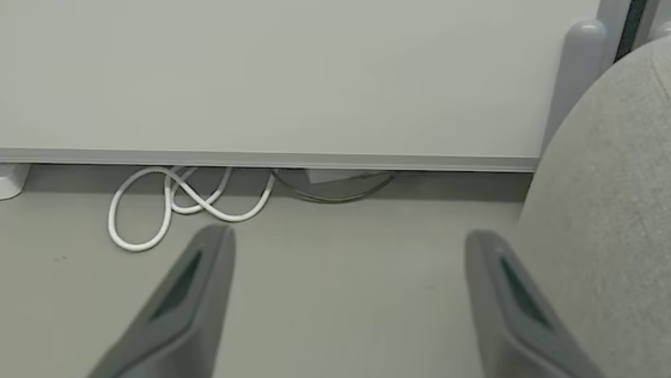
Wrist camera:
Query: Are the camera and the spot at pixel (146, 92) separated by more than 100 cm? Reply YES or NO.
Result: NO
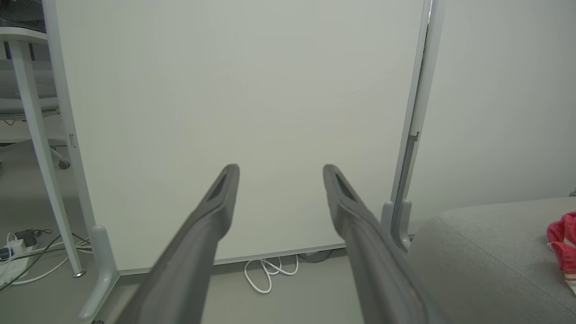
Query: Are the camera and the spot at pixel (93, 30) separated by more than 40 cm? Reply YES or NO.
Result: YES
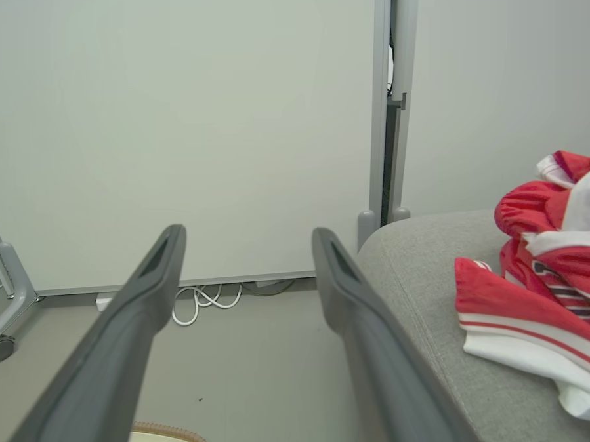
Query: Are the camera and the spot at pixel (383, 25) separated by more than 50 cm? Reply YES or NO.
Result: YES
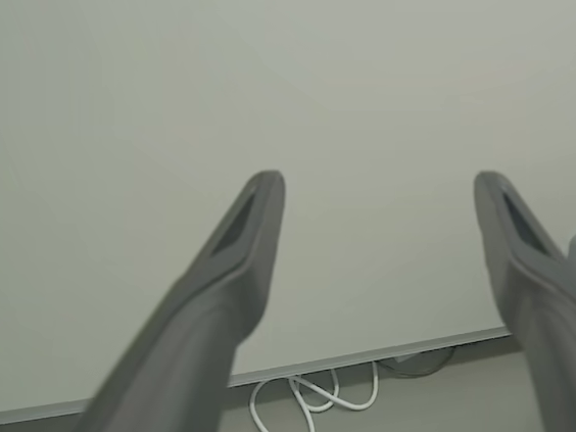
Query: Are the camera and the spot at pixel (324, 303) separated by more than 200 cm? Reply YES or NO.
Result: NO
